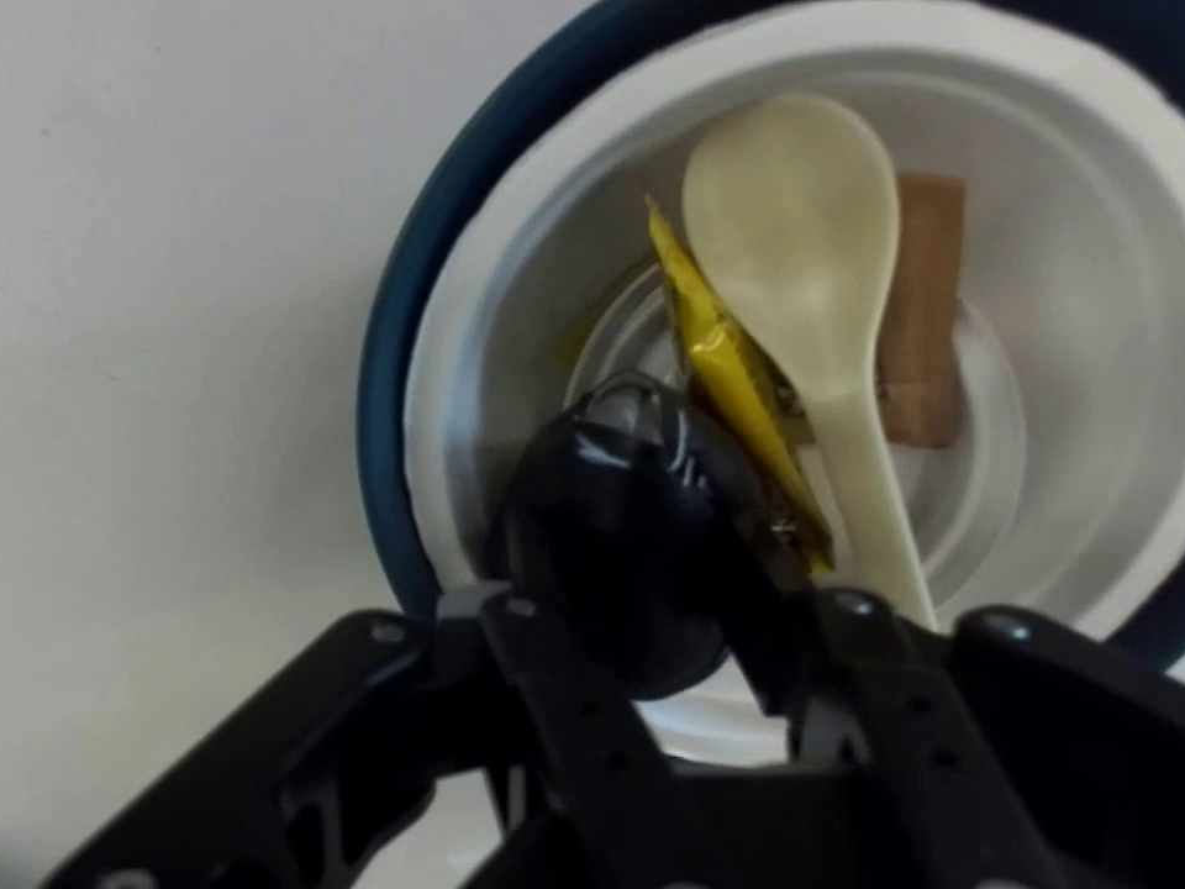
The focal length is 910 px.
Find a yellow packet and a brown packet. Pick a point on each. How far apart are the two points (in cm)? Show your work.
Yellow packet: pixel (721, 353), depth ≈ 17.8 cm
Brown packet: pixel (923, 310), depth ≈ 17.5 cm
Gap in the image plane ≈ 3.9 cm
Depth gap = 17.8 - 17.5 = 0.3 cm
Distance = √(gap in the image plane² + depth gap²) = √(3.9² + 0.3²) = 3.9 cm
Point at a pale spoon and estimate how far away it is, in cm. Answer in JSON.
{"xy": [794, 210], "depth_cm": 16.4}
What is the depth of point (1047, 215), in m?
0.168
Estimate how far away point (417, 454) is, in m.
0.172
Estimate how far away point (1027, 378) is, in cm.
18.8
